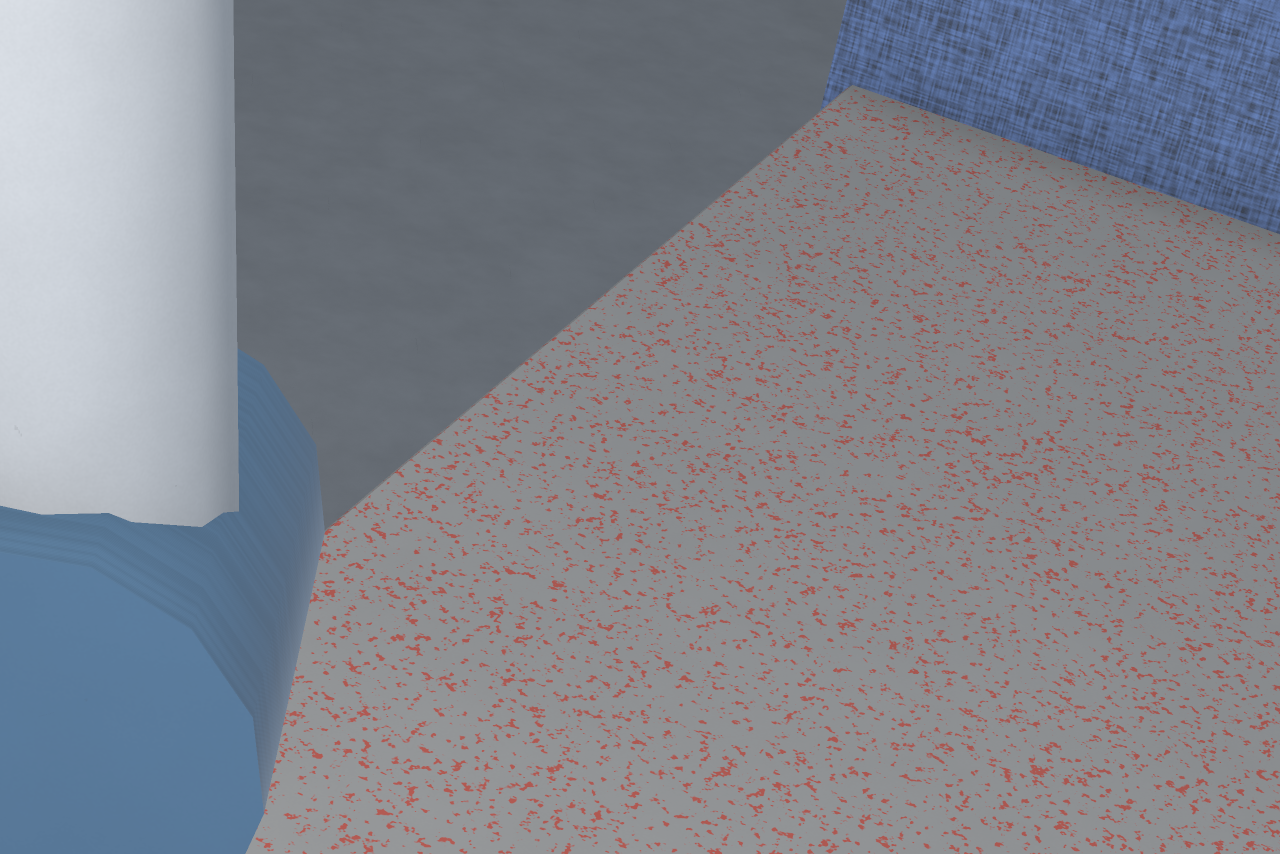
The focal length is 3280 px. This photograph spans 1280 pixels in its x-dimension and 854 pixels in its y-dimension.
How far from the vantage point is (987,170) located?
1437 millimetres

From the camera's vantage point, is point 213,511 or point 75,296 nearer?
point 75,296

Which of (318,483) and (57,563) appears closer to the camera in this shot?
(57,563)

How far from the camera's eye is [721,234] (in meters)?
1.325

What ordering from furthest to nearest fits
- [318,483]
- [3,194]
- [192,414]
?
[318,483], [192,414], [3,194]

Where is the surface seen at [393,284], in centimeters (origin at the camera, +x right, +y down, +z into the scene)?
(-20.4, -11.8, 271.2)

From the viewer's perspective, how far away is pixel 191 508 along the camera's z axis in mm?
649

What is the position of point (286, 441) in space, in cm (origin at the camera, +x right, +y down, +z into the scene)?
(-7.7, 0.3, 71.3)

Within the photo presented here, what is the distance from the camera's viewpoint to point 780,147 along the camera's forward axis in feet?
4.640

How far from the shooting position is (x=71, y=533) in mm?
627

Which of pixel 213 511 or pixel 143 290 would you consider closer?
pixel 143 290

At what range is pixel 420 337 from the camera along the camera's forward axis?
2.640m

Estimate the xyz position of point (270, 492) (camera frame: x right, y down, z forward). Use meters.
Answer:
(-0.078, 0.014, 0.691)

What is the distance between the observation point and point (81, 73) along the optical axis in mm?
591

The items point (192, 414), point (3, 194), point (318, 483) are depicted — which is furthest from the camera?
point (318, 483)

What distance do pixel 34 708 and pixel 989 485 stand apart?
0.603m

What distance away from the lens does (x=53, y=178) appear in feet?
1.965

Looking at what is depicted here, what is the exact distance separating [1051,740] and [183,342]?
48.1cm

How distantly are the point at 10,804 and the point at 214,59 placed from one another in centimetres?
15.3

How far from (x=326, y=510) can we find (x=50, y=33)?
180.2 centimetres

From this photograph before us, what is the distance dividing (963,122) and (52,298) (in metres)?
0.912

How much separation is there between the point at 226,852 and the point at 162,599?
0.187 ft

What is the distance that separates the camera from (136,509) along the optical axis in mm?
638
